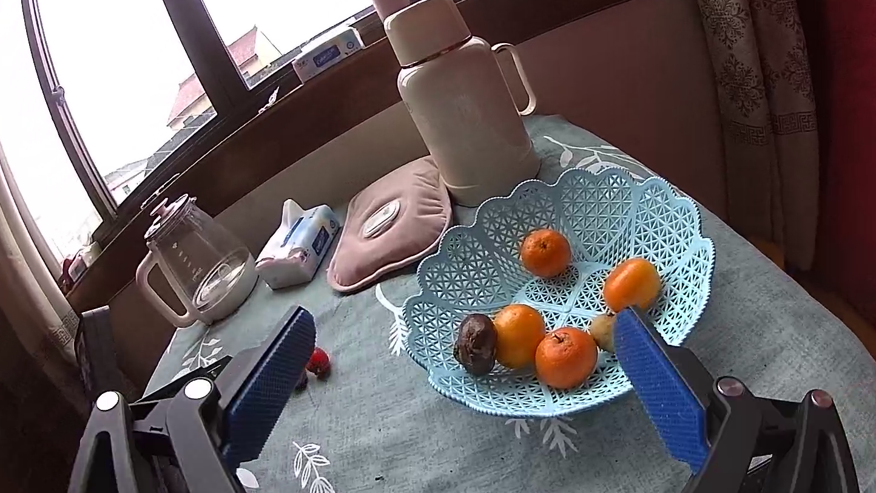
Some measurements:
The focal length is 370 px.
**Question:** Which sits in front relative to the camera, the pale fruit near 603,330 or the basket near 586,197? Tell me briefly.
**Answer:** The pale fruit sits closer.

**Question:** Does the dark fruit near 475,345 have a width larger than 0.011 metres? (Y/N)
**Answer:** Y

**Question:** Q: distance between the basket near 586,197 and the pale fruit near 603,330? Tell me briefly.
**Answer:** Roughly 0.131 metres in a straight line.

